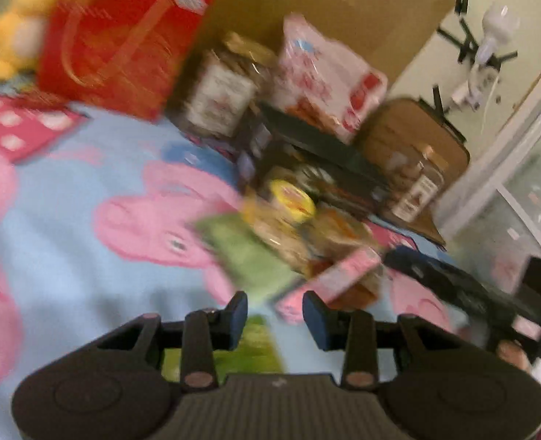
How far are the blue cartoon blanket at (71, 260) and the red box at (118, 48) from each other (inches)? ~10.4 in
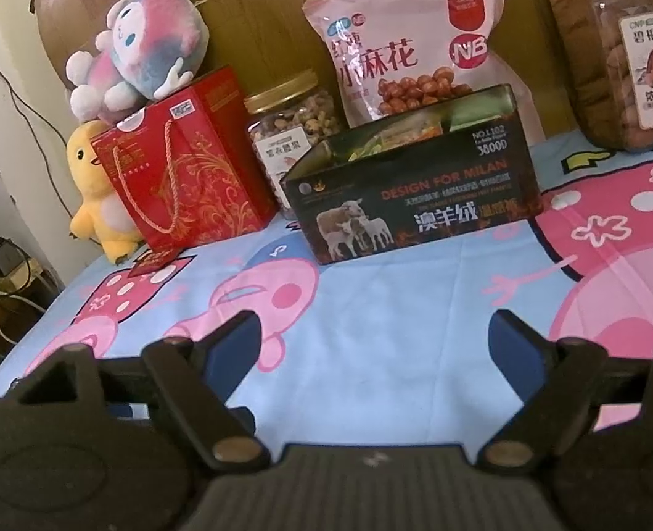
How far are the pink plush at (137, 54) and the red gift bag at (180, 177) from each other (inches)? ~6.5 in
